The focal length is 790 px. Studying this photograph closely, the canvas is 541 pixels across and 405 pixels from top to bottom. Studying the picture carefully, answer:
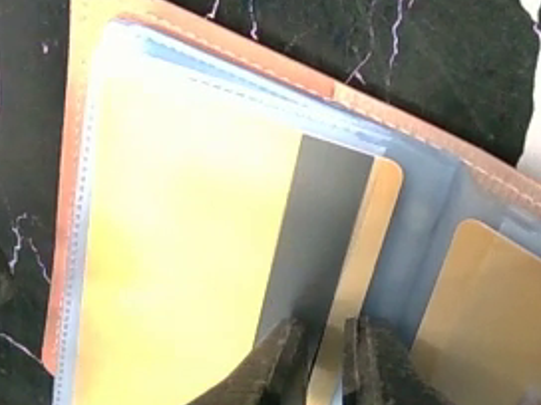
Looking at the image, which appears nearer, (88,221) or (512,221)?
(512,221)

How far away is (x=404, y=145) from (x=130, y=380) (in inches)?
3.20

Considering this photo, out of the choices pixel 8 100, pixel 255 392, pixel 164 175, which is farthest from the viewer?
pixel 8 100

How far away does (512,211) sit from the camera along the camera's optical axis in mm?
120

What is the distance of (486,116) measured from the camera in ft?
0.410

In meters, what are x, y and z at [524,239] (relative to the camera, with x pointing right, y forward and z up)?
(0.039, 0.117, -0.006)

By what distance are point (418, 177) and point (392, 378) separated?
1.46 inches

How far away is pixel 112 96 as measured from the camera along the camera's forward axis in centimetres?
15.4

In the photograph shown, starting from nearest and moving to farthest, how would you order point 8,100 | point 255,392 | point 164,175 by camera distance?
point 255,392
point 164,175
point 8,100

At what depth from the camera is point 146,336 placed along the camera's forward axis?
164 millimetres

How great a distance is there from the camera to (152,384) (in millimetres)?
168

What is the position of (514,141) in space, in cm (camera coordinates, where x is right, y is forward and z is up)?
(3.9, 12.4, 1.0)

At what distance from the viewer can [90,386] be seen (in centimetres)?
17.5

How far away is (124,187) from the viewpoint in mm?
157

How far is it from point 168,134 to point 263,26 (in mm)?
26

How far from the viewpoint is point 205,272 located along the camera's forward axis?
6.02 inches

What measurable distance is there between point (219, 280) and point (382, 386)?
0.187 feet

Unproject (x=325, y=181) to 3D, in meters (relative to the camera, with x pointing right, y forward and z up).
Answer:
(0.010, 0.135, 0.003)

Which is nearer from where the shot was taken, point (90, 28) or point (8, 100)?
point (90, 28)

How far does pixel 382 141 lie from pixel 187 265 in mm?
48

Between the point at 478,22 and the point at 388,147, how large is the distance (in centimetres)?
2.5

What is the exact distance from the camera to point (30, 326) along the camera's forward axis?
0.220 meters
